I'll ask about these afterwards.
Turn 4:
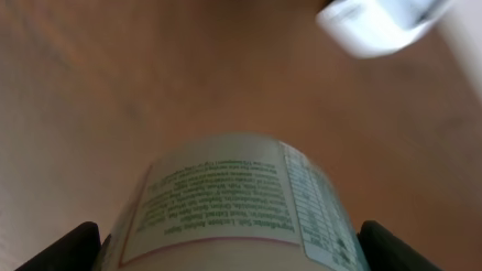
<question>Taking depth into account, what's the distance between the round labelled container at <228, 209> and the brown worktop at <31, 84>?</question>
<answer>24.7cm</answer>
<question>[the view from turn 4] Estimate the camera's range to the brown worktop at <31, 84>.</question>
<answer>25.5cm</answer>
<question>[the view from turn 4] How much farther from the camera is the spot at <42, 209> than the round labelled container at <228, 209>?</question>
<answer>20.7cm</answer>
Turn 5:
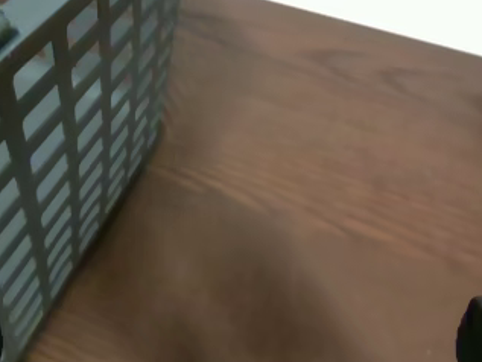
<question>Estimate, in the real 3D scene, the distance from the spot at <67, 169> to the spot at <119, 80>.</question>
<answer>5.7cm</answer>
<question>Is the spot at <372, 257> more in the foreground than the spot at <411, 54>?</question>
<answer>Yes</answer>
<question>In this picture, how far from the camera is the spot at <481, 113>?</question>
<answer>57.5cm</answer>
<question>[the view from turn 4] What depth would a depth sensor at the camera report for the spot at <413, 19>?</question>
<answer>33.8cm</answer>
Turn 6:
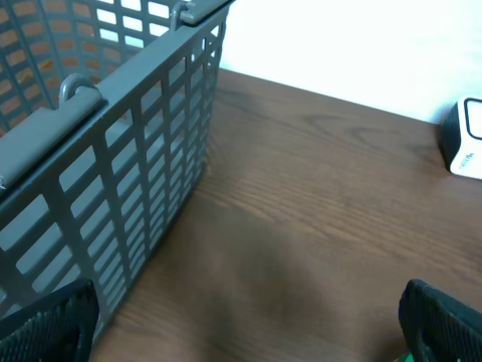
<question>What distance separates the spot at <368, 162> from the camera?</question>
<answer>53.3cm</answer>
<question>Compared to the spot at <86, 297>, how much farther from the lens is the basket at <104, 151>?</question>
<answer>8.1cm</answer>
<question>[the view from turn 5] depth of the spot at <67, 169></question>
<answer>25.3cm</answer>
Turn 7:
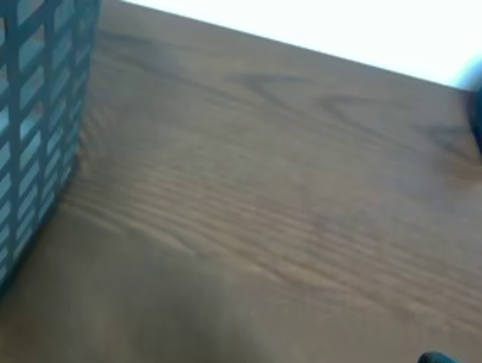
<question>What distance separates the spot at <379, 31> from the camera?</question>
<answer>65.6cm</answer>
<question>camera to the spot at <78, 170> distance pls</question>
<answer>46.8cm</answer>
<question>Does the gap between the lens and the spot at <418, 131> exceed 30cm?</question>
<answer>Yes</answer>
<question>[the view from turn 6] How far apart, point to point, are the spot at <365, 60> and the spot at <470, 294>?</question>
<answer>41.4cm</answer>
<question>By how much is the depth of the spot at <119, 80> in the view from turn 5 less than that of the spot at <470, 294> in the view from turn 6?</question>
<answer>12.3cm</answer>
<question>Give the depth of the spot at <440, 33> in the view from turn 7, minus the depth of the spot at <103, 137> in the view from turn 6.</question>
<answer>47.5cm</answer>
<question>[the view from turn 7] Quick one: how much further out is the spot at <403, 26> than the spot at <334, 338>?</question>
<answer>22.8cm</answer>
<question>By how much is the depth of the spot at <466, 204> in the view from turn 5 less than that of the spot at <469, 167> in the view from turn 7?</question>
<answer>10.7cm</answer>
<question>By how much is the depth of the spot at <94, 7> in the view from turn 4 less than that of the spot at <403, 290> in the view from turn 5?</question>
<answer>15.2cm</answer>
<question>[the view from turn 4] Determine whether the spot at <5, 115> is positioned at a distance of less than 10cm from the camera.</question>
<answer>No</answer>
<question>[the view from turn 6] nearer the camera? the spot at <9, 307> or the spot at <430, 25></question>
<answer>The spot at <9, 307></answer>
